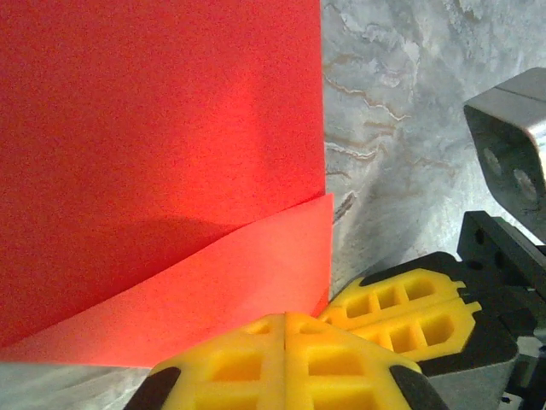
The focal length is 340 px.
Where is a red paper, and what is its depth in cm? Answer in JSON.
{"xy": [270, 266], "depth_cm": 11.2}
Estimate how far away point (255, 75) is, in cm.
9.0
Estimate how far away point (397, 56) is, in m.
0.131
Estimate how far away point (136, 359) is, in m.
0.087
